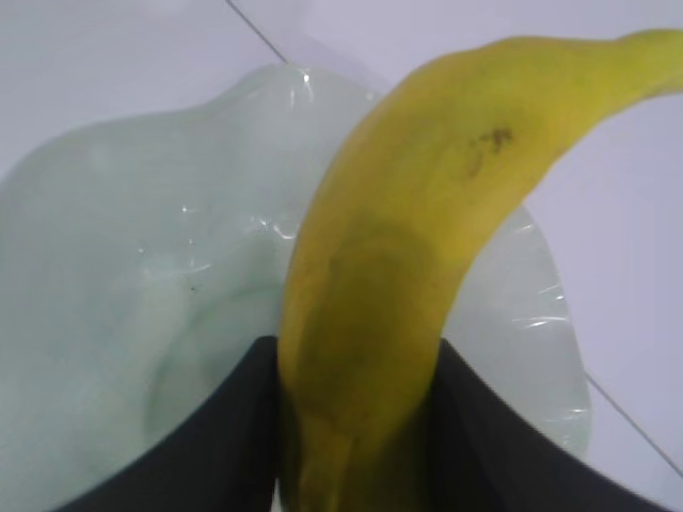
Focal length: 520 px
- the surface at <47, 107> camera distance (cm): 16.5
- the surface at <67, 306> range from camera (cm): 16.3
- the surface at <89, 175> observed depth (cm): 17.0
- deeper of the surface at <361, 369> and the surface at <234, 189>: surface at <234, 189>
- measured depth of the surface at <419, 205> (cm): 9.1
